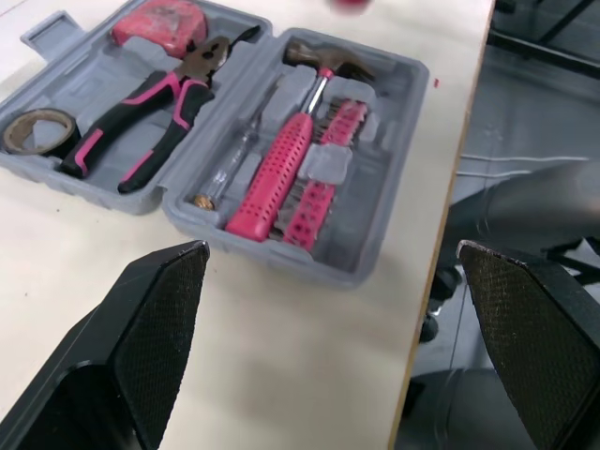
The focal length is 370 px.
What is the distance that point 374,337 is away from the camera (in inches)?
7.58

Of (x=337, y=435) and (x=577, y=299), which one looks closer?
(x=577, y=299)

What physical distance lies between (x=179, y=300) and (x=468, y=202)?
475 millimetres

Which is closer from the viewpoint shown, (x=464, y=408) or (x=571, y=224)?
(x=464, y=408)

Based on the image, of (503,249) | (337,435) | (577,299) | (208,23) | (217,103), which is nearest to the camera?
(577,299)

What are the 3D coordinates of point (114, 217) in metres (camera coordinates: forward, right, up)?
(0.207, -0.105, 0.003)

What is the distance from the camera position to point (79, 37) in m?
0.26

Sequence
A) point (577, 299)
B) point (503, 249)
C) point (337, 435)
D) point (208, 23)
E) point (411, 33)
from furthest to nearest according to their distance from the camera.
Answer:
1. point (411, 33)
2. point (208, 23)
3. point (337, 435)
4. point (503, 249)
5. point (577, 299)

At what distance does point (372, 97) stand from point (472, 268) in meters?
0.19

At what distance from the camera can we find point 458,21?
0.37 metres

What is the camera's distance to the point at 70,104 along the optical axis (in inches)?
9.66

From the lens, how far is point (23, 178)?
0.707ft

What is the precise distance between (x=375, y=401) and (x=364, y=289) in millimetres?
57

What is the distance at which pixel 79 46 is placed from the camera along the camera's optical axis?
0.26m

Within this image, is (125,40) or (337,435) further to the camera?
(125,40)

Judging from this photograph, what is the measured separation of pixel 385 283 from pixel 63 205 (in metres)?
0.19

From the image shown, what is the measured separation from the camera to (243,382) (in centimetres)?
17.4

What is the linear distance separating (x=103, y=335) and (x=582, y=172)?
445 millimetres

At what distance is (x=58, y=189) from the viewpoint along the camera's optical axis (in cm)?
21.0

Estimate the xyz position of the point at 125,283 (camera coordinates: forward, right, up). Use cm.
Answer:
(6.9, -3.3, -1.1)

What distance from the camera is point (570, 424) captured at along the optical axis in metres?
0.06

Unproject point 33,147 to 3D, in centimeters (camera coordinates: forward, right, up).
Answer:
(21.8, -16.1, 4.6)

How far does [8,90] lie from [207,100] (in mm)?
143
